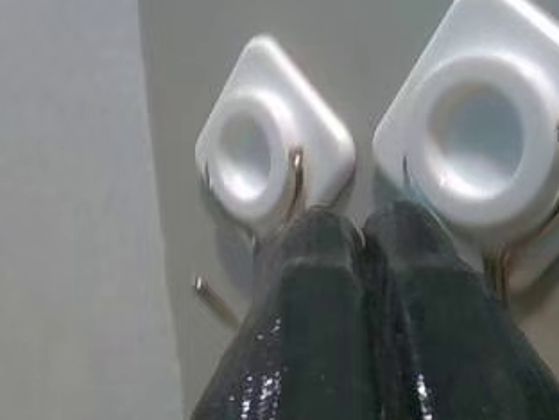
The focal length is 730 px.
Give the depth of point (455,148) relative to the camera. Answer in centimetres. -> Measured from the camera, point (455,148) is 12.3 centimetres away.
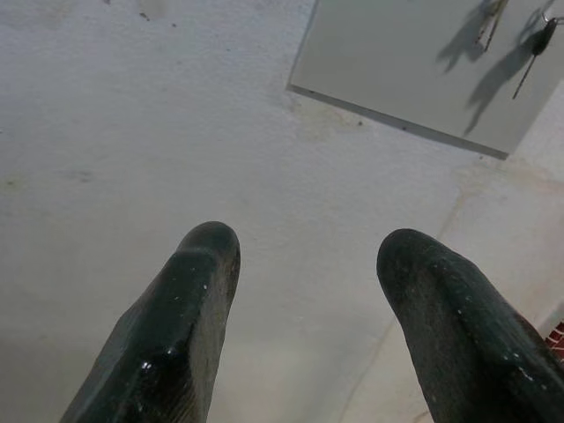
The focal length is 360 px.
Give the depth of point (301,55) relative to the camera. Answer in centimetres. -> Measured from the camera, point (301,55) is 35.9 centimetres away.
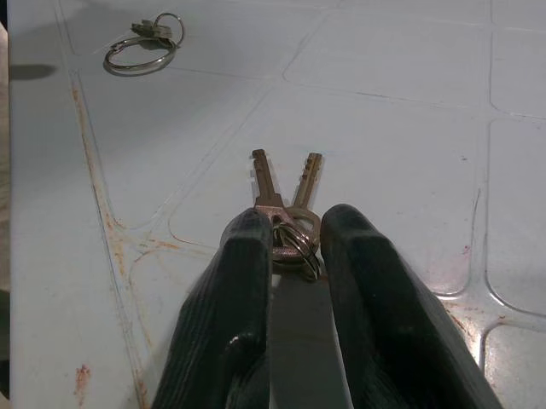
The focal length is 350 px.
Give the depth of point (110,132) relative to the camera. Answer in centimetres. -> Measured from the camera, point (110,132) is 16.2 centimetres away.
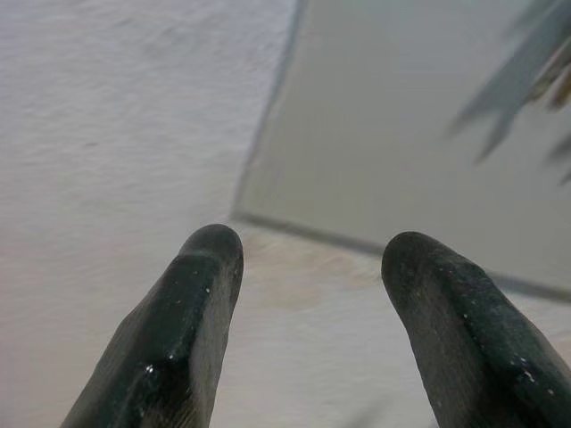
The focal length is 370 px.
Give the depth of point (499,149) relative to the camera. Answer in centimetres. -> Measured from the camera, point (499,149) is 16.9 centimetres away.
